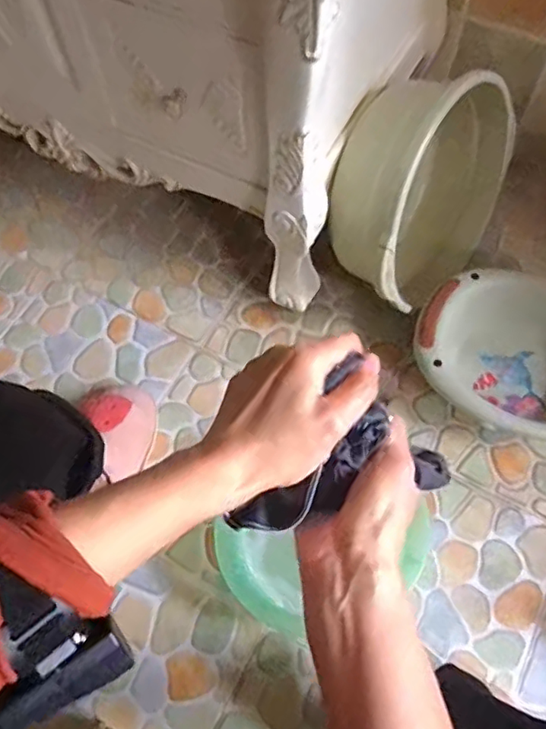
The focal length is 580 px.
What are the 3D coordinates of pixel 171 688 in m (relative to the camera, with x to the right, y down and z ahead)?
(-0.124, 0.395, 0.706)

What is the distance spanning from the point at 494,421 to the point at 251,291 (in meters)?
0.425

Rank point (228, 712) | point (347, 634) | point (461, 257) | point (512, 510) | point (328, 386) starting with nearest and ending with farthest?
point (347, 634), point (328, 386), point (228, 712), point (512, 510), point (461, 257)

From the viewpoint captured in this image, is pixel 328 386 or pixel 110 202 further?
pixel 110 202

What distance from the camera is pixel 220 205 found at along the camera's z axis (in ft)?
3.388

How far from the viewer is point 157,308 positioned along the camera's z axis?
0.950 m

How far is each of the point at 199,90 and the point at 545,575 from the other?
28.97 inches

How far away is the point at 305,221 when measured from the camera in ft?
2.367

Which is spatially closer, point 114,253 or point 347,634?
point 347,634

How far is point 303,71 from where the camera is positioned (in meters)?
0.541

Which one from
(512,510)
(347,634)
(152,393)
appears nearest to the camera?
(347,634)

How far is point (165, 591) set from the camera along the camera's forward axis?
0.747 metres

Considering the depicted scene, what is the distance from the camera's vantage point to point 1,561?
267 millimetres

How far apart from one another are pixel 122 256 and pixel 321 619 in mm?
818

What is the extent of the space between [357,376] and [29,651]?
0.222 metres

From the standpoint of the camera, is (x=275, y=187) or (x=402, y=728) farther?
(x=275, y=187)

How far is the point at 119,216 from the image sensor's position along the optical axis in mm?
1038

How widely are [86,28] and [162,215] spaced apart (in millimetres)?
368

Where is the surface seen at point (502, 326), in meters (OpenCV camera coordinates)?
(0.347, -0.057, 0.877)

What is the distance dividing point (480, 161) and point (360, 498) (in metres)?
0.763

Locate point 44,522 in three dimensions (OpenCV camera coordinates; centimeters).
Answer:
(-11.0, 7.6, 27.9)

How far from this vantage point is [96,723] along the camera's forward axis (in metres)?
0.677

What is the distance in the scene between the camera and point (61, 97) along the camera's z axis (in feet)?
2.692
